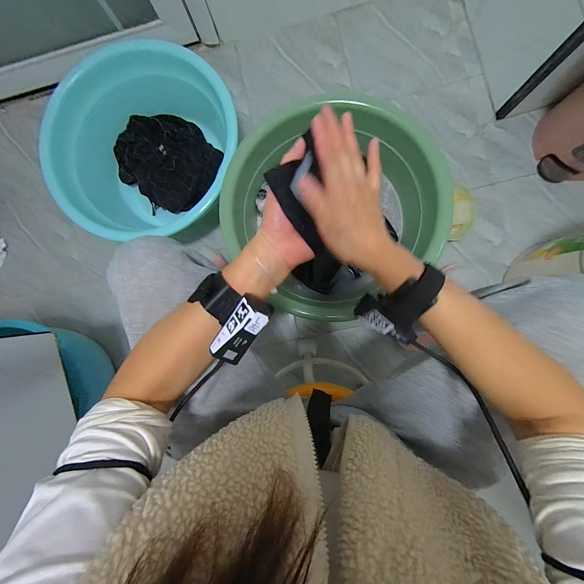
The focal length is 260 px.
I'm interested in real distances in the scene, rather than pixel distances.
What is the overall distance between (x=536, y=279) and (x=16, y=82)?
1.41m

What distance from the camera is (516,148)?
2.333 ft

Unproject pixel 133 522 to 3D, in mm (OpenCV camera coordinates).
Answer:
(-97, 141, 159)

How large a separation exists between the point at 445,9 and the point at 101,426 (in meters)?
1.22

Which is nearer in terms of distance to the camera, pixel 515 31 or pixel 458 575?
pixel 458 575

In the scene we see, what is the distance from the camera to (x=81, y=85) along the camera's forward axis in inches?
24.27

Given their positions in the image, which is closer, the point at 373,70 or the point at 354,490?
the point at 354,490

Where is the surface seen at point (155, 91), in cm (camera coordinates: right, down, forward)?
(-36.5, -53.6, 69.7)

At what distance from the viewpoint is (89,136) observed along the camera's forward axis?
68.7cm

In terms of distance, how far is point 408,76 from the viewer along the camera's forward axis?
2.466 ft

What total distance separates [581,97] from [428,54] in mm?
391

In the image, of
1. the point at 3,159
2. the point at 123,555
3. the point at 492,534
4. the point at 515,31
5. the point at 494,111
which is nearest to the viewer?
the point at 123,555

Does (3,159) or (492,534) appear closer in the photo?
(492,534)

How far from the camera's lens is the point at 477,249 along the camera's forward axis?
71.8 centimetres

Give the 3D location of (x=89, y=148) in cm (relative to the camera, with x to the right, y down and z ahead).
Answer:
(-54.2, -38.4, 69.6)

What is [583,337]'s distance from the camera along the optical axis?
0.25m

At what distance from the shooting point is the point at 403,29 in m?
0.75

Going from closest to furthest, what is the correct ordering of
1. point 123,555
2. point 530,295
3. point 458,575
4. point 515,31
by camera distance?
point 123,555
point 458,575
point 530,295
point 515,31

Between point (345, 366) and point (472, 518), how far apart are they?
43.0 centimetres

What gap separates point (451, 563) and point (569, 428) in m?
0.14

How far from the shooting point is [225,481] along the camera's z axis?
0.621ft

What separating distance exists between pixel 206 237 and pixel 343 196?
0.61 meters

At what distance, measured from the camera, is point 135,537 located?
6.00 inches
